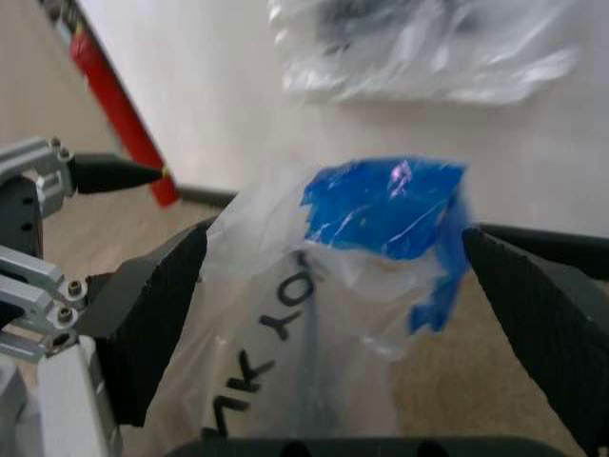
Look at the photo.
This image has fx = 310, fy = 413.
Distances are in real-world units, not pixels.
If I drew a straight line from the point at (55, 168) to the point at (565, 159), how long would it be?
Answer:
Roughly 47.8 cm.
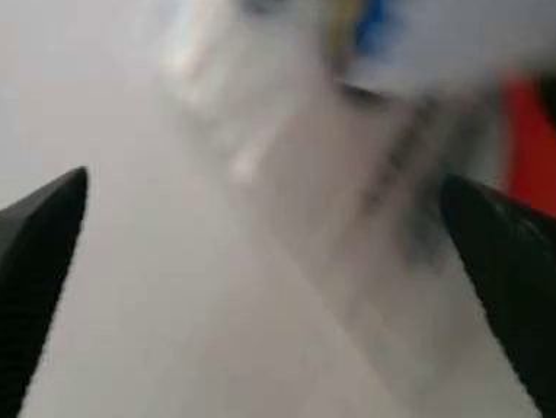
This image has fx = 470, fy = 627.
If I drew a straight line from the point at (204, 53) to the point at (334, 334), how long would it be?
Answer:
Roughly 21.3 cm.
